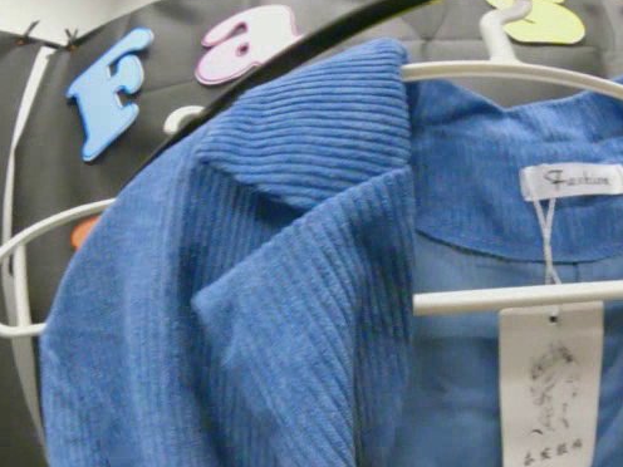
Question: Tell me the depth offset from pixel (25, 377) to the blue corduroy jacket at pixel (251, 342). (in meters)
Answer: -0.511 m

